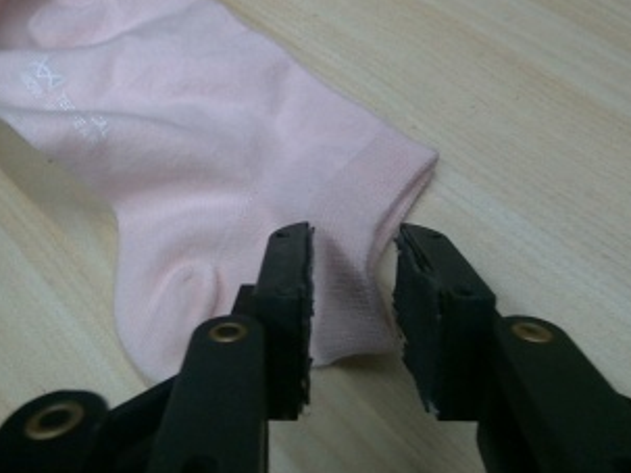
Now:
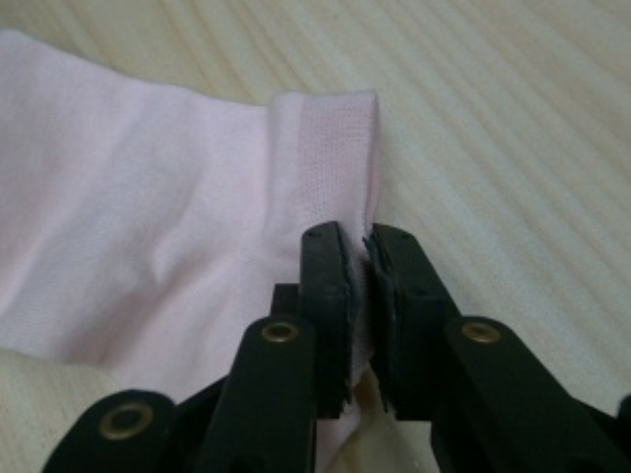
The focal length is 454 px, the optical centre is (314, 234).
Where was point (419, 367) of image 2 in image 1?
on the gripper
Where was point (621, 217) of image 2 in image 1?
out of view
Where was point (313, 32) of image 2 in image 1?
out of view
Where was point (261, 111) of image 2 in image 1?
out of view
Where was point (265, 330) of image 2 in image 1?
on the gripper
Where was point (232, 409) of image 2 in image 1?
on the gripper
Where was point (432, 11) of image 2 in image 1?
out of view
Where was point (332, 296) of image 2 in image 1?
on the gripper
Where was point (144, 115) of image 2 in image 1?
out of view
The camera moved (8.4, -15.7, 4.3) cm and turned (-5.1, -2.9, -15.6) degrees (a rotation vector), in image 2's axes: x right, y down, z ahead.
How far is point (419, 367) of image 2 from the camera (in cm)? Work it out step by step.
Same point in image 1: it moves with the camera, so can't triangulate
Estimated depth ~ 7.7 cm
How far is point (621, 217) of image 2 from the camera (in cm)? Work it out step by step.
Same point in image 1: out of view, so can't triangulate
Estimated depth ~ 11.4 cm
